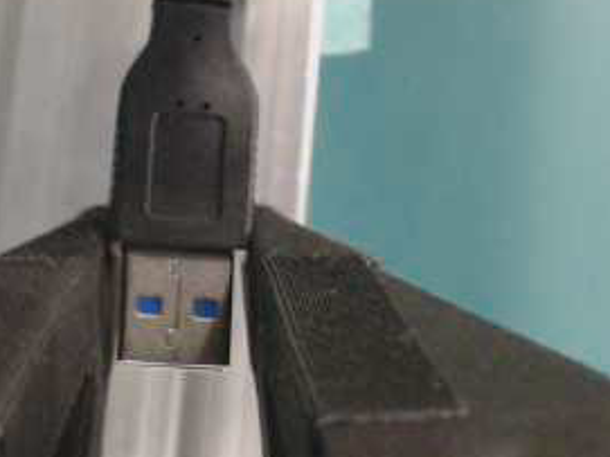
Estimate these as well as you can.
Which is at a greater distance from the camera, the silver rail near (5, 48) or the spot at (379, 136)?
The spot at (379, 136) is deeper.

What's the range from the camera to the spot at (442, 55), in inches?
9 in, roughly.

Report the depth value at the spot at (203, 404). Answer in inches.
Around 8 in.

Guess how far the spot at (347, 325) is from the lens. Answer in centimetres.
Looks like 11 cm.

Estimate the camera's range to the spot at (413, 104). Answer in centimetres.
22 cm or so.

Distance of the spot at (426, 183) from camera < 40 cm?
yes

